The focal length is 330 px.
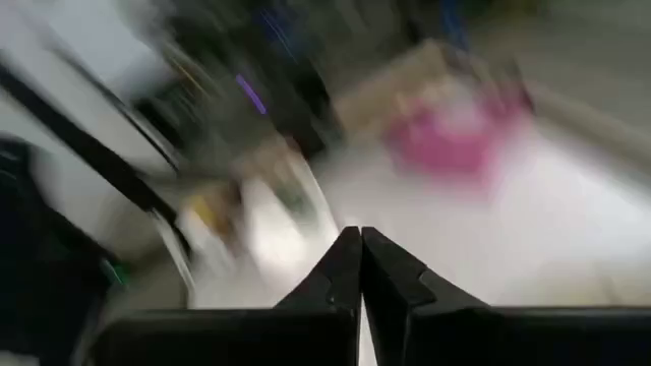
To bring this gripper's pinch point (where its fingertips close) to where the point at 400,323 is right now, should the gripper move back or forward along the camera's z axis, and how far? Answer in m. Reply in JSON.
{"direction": "back", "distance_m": 0.046}

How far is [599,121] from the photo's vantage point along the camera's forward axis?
0.47m

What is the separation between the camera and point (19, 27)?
212.1 centimetres

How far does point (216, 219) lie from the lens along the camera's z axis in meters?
0.68

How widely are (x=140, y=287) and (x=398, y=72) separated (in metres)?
0.79

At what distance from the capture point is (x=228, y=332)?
0.04 m

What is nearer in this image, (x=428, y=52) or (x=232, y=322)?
(x=232, y=322)

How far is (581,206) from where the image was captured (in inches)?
16.16

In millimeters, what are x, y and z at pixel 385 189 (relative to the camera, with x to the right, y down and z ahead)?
(99, 9, 589)

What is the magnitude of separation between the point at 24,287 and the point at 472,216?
81.2 centimetres

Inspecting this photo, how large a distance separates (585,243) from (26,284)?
91.7cm

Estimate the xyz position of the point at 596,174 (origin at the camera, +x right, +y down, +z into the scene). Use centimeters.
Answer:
(35.0, -1.4, 42.8)

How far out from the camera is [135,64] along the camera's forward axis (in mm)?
2411

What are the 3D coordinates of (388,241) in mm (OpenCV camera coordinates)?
(16, 16, 91)

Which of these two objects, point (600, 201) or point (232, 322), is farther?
point (600, 201)

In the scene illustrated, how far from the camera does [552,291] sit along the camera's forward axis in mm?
358

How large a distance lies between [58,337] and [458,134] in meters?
0.85

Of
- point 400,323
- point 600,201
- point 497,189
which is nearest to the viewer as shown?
point 400,323

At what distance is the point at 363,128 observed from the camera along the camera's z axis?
2.440 ft

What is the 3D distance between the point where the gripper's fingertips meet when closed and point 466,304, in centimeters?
5.3

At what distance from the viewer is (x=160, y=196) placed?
2.320 ft

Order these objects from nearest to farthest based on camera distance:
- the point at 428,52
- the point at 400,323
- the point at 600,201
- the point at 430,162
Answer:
1. the point at 400,323
2. the point at 600,201
3. the point at 430,162
4. the point at 428,52

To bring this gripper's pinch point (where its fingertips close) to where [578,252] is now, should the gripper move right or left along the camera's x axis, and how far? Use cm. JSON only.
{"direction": "right", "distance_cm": 27.8}

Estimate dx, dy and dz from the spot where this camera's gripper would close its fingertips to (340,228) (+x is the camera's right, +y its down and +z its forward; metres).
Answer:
(0.008, 0.058, 0.471)

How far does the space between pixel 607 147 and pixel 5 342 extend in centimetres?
101.7

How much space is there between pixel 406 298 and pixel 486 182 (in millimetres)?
493
